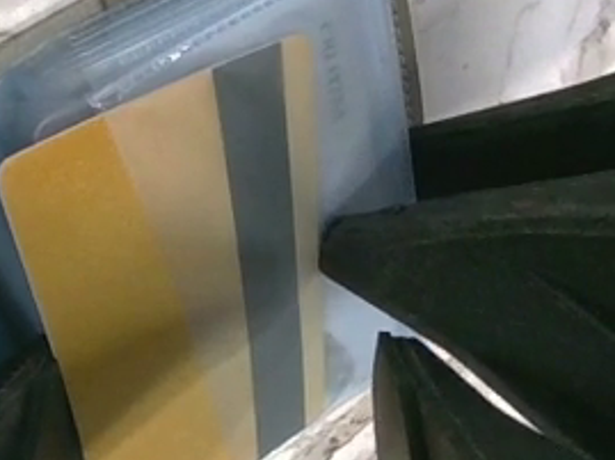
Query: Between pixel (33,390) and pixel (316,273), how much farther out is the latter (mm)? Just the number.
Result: 51
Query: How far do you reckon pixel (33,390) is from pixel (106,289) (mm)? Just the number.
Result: 21
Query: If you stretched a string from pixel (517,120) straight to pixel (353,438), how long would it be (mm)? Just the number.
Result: 106
